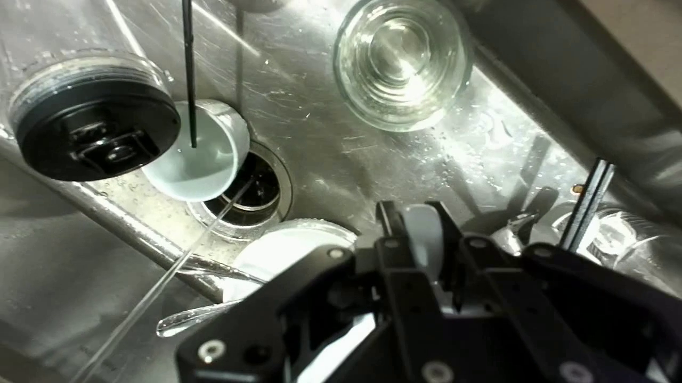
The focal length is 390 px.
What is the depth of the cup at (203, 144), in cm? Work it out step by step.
Physical size ≈ 9.6 cm
Endpoints: (175, 199), (224, 104)
Size in the image = √((224 - 175)² + (199 - 104)²) = 107 px
Depth = focal length × physical size / size in the image = 390 × 9.6 / 107 = 35.0 cm
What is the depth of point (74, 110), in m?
0.23
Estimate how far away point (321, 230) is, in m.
0.38
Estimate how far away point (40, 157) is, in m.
0.24
